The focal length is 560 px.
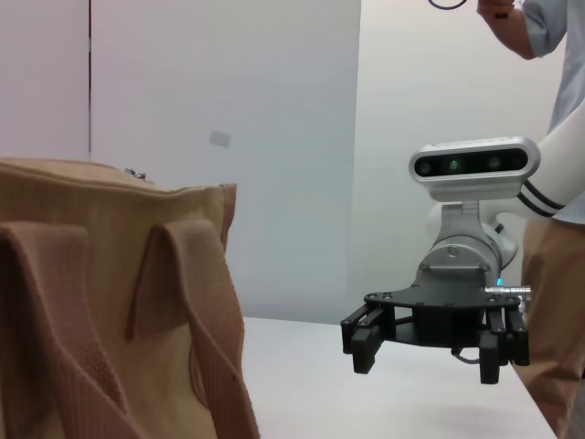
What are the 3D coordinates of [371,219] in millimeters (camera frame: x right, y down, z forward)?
(316, -12, 2067)

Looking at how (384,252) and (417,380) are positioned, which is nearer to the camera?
(417,380)

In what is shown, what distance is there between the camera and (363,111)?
2003mm

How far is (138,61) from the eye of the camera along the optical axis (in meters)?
0.87

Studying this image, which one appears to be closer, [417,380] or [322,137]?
[417,380]

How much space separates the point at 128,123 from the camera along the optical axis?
898 mm

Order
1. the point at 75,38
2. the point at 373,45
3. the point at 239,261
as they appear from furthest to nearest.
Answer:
the point at 373,45 → the point at 239,261 → the point at 75,38

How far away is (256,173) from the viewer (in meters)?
0.91

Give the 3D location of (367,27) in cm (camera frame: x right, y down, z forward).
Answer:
(28.5, -68.0, 195.9)

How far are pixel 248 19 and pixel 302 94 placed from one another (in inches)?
5.46

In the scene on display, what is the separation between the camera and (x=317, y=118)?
897 mm

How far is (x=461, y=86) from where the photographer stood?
1.97 m

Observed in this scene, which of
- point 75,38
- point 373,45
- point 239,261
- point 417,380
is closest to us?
point 417,380

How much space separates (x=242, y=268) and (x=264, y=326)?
0.12 m

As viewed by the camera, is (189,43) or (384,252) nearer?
(189,43)

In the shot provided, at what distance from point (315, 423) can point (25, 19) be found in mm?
594

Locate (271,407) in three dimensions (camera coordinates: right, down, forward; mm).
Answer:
(-15, 192, 579)

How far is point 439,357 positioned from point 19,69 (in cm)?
65.1

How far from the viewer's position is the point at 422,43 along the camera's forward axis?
6.405 feet

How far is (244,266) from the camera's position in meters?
0.94

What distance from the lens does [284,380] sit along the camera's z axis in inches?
25.69

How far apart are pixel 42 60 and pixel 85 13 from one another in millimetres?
152

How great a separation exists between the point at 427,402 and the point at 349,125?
0.46 meters
